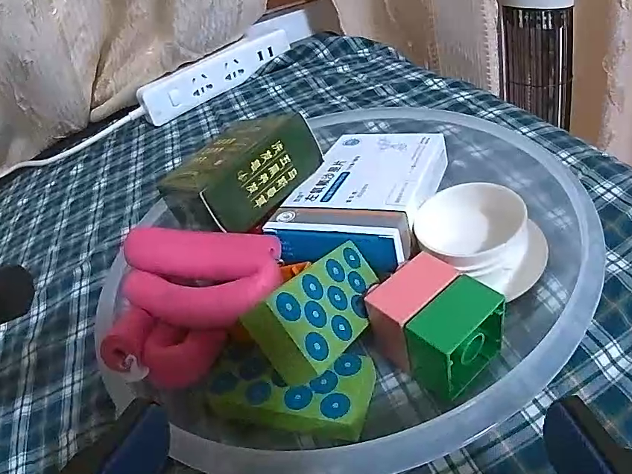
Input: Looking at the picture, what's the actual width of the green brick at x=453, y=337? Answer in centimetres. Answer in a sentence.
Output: The real width of the green brick at x=453, y=337 is roughly 4.2 cm.
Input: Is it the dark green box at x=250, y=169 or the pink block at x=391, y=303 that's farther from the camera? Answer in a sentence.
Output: Comparing the dark green box at x=250, y=169 with the pink block at x=391, y=303, the object at greater depth is the dark green box.
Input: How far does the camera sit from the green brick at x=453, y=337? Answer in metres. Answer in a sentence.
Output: The distance from the camera to the green brick at x=453, y=337 is 0.142 m.
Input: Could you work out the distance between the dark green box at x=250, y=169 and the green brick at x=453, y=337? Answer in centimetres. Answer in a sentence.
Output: The Euclidean distance from the dark green box at x=250, y=169 to the green brick at x=453, y=337 measures 11.9 cm.
